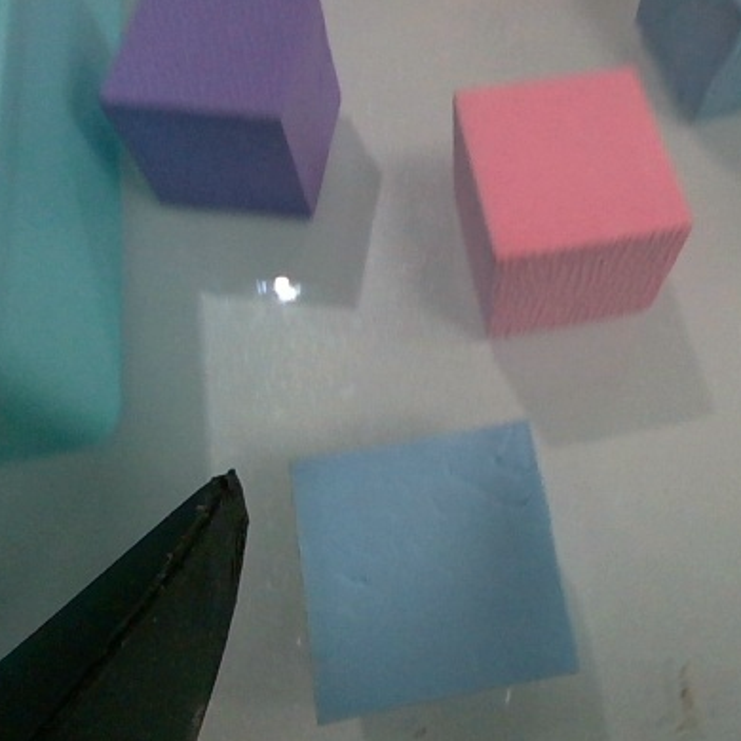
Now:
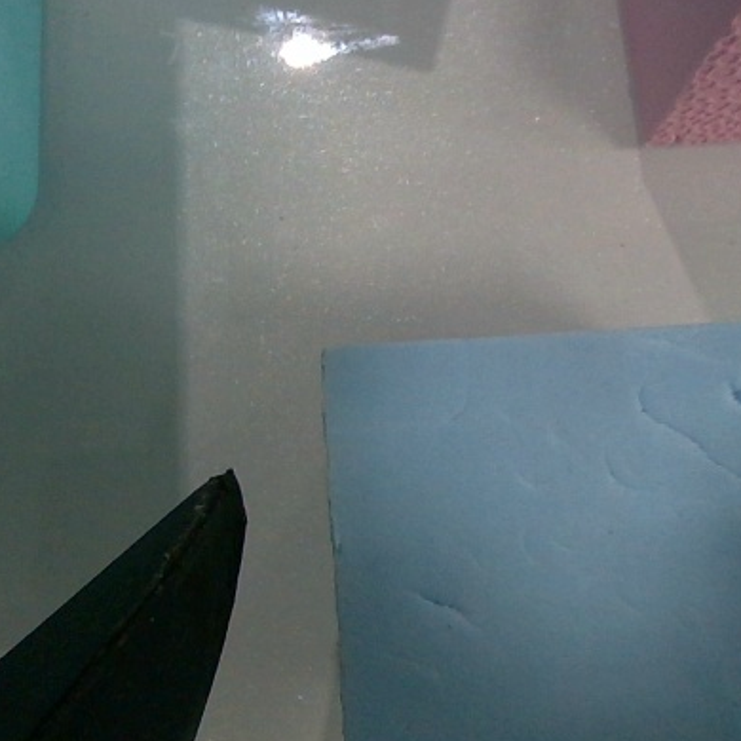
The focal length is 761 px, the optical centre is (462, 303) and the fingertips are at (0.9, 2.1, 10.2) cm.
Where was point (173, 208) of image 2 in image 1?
[203, 409]
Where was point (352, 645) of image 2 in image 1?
[312, 601]
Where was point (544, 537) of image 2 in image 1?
[404, 541]
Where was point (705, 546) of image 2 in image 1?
[483, 536]
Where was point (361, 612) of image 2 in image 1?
[316, 586]
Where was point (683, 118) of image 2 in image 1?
[501, 322]
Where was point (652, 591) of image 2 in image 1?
[458, 561]
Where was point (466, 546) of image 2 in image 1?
[365, 549]
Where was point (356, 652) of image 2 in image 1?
[314, 605]
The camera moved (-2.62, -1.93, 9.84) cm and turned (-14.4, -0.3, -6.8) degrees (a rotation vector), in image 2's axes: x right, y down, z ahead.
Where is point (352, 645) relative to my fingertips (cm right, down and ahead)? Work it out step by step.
In image 1: (312, 601)
Lens distortion: small
With the camera's turn undone = (312, 601) rotated by (14.4, 0.3, 6.8) degrees = (304, 378)
Disparity in y = 378 - 645 = -267 px
Pixels from centre = 378 - 303 = 75 px
Depth = (focal length * move down - pixels from centre * move ahead) / disparity = (761 * (-1.93) - 75 * 9.84) / (-267) = (-1468.73 - 738) / (-267) = -2206.73 / (-267) = 8.3 cm
Right of the camera = (x - centre x) * depth / focal length = (352 - 462) * 8.3 / 761 = -1.2 cm
Down from the camera = (y - centre y) * depth / focal length = (645 - 303) * 8.3 / 761 = 3.7 cm
Offset = (right, down, depth) - fingertips = (-1.2, 3.7, 8.3) - (0.9, 2.1, 10.2) = (-2.1, 1.6, -1.9) cm
Would the fingertips close on that exact spot? maybe
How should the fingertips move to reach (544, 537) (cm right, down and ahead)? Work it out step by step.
In image 1: (404, 541)
Lens distortion: small
With the camera's turn undone = (404, 541) rotated by (14.4, 0.3, 6.8) degrees = (395, 335)
Disparity in y = 335 - 537 = -202 px
Pixels from centre = 335 - 303 = 32 px
Depth = (focal length * move down - pixels from centre * move ahead) / disparity = (761 * (-1.93) - 32 * 9.84) / (-202) = (-1468.73 - 314.88) / (-202) = -1783.61 / (-202) = 8.8 cm
Right of the camera = (x - centre x) * depth / focal length = (544 - 462) * 8.8 / 761 = 0.9 cm
Down from the camera = (y - centre y) * depth / focal length = (537 - 303) * 8.8 / 761 = 2.7 cm
Offset = (right, down, depth) - fingertips = (0.9, 2.7, 8.8) - (0.9, 2.1, 10.2) = (0.0, 0.6, -1.4) cm
Would the fingertips close on that exact spot? yes
